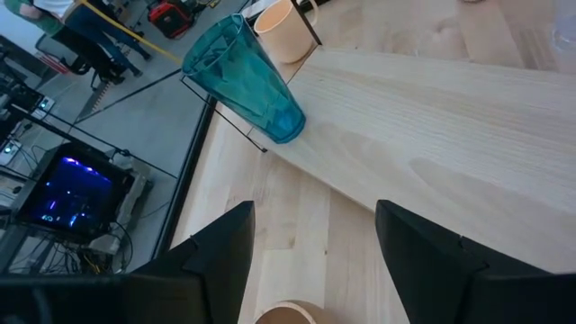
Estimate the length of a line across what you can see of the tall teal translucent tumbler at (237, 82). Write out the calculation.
True size ~ 15.8 cm
Edge pixels: (206, 32), (274, 141)
Apparent size = sqrt((274 - 206)**2 + (141 - 32)**2) = 128 px
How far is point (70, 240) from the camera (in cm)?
185.0
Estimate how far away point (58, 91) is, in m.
4.571
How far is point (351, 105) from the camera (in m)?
0.375
